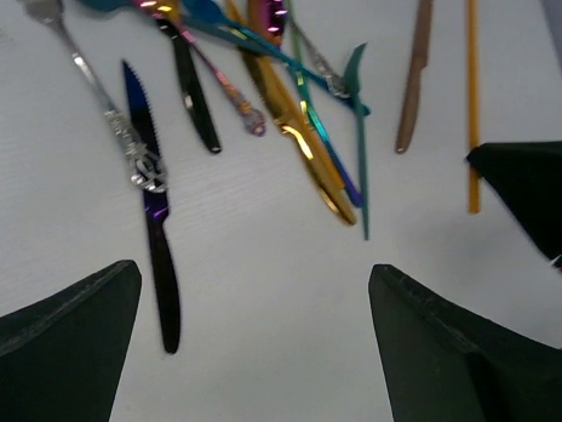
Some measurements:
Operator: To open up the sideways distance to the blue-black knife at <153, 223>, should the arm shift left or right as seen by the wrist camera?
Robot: right
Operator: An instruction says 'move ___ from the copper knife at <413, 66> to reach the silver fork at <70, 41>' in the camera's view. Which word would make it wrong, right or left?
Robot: right
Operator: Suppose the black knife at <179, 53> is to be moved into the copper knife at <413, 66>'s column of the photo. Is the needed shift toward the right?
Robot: yes
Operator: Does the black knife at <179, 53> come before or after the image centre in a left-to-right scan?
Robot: before
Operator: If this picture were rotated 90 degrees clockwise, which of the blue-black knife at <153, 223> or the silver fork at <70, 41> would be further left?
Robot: the blue-black knife
